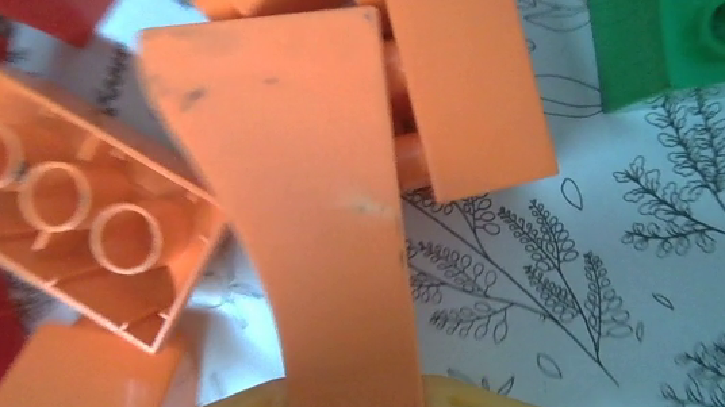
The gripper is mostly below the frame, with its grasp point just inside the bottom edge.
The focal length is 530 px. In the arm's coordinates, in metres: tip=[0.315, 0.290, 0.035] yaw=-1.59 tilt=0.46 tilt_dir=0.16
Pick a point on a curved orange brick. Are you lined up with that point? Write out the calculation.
Curved orange brick: at (309, 214)
Where the gripper would land: (359, 400)
Error right in the image ≈ -0.006 m
Error up in the image ≈ 0.034 m
Image right, in the arm's axes = (cos(yaw), sin(yaw)) = (cos(-1.59), sin(-1.59)) = (-0.019, -1.000)
Image up, in the arm's axes = (-sin(yaw), cos(yaw)) = (1.000, -0.019)
Move = error right × image right + error up × image up = -0.006 × (-0.019, -1.000) + 0.034 × (1.000, -0.019) = (0.034, 0.005) m
Target = tip + move = (0.315, 0.290) + (0.034, 0.005) = (0.349, 0.295) m
Distance to move = √(0.034² + 0.005²) = 0.034 m
Lined up (within 0.02 m)? 0.034 ≥ 0.02, so no
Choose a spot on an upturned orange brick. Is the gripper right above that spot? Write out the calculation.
Upturned orange brick: at (52, 200)
Where the gripper would land: (359, 400)
Error right in the image ≈ -0.060 m
Error up in the image ≈ 0.037 m
Image right, in the arm's axes = (cos(yaw), sin(yaw)) = (cos(-1.59), sin(-1.59)) = (-0.019, -1.000)
Image up, in the arm's axes = (-sin(yaw), cos(yaw)) = (1.000, -0.019)
Move = error right × image right + error up × image up = -0.060 × (-0.019, -1.000) + 0.037 × (1.000, -0.019) = (0.038, 0.059) m
Target = tip + move = (0.315, 0.290) + (0.038, 0.059) = (0.353, 0.349) m
Distance to move = √(0.038² + 0.059²) = 0.070 m
Lined up (within 0.02 m)? 0.070 ≥ 0.02, so no
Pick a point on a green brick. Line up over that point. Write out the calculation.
Green brick: at (687, 4)
Where the gripper would land: (359, 400)
Error right in the image ≈ 0.053 m
Error up in the image ≈ 0.065 m
Image right, in the arm's axes = (cos(yaw), sin(yaw)) = (cos(-1.59), sin(-1.59)) = (-0.019, -1.000)
Image up, in the arm's axes = (-sin(yaw), cos(yaw)) = (1.000, -0.019)
Move = error right × image right + error up × image up = 0.053 × (-0.019, -1.000) + 0.065 × (1.000, -0.019) = (0.064, -0.054) m
Target = tip + move = (0.315, 0.290) + (0.064, -0.054) = (0.379, 0.236) m
Distance to move = √(0.064² + (-0.054)²) = 0.084 m
Lined up already (within 0.02 m)? 0.084 ≥ 0.02, so no
